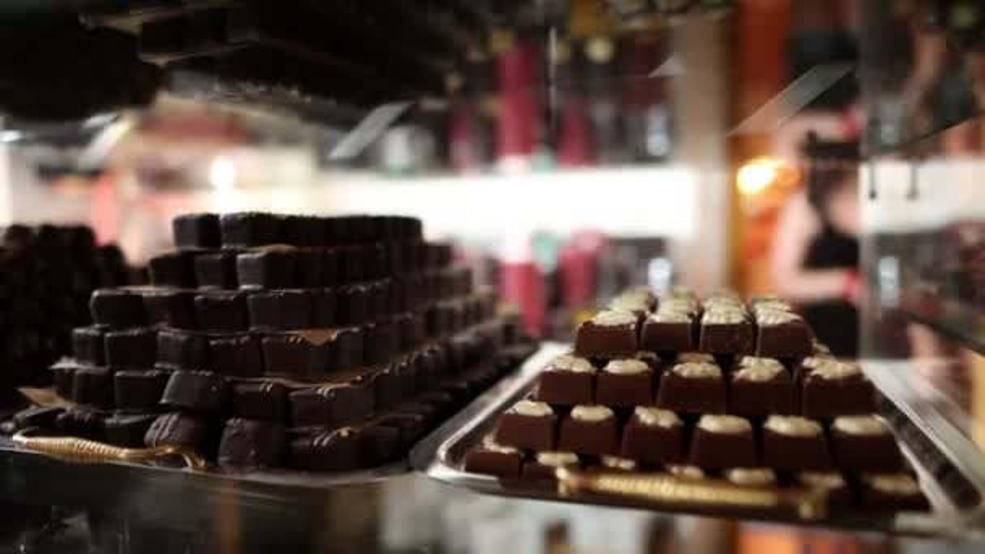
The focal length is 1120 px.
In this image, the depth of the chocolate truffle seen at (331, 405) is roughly 46.2cm.
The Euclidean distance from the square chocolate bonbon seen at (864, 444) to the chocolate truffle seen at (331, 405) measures 20.9cm.
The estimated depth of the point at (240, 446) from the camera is 45.9cm.
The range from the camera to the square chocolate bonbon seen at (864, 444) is 40.5cm.
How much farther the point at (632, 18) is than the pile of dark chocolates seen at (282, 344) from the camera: 20.0cm.
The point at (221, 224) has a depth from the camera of 50.2cm.
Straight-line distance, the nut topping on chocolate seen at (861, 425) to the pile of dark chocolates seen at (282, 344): 23.4cm.
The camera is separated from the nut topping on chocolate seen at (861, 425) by 41.1cm.
